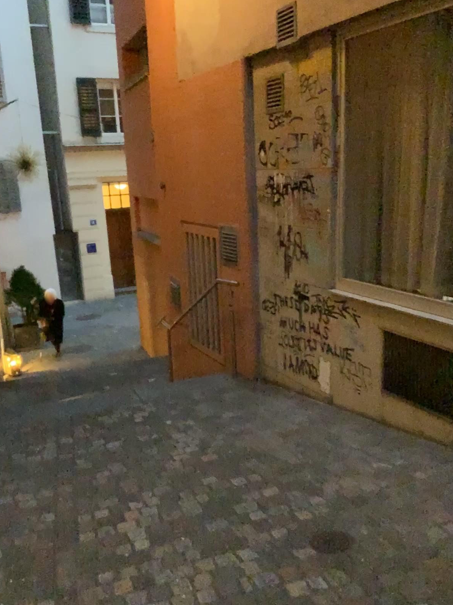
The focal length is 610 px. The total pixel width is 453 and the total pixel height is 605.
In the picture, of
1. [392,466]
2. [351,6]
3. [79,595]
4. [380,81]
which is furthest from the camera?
[380,81]

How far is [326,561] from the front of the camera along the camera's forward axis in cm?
239

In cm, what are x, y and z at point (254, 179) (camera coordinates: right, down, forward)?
(22, -98, 491)

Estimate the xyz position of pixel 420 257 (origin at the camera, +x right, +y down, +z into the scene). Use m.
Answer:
(1.19, -0.28, 3.77)

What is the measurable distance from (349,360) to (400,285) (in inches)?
24.0

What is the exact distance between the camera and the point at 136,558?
2.54 m

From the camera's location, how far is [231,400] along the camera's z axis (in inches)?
186

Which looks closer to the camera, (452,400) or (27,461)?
(452,400)

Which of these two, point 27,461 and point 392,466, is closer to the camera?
point 392,466

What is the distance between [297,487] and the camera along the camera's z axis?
310 cm

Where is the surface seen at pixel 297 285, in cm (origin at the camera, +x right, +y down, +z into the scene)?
(53, -13, 457)

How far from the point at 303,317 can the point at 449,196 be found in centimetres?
144

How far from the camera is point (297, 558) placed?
2.43 metres

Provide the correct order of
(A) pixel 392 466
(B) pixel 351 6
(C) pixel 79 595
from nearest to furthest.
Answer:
(C) pixel 79 595 → (A) pixel 392 466 → (B) pixel 351 6

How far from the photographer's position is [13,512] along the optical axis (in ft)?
10.0

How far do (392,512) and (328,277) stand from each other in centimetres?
192

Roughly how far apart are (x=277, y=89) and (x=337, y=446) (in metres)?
2.55

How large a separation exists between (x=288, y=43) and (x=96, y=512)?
126 inches

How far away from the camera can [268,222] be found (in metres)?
4.82

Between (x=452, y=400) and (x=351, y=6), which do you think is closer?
(x=452, y=400)

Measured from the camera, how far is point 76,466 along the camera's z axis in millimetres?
3614

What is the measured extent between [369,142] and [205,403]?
2.23 metres

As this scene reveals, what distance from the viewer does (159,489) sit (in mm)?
3213
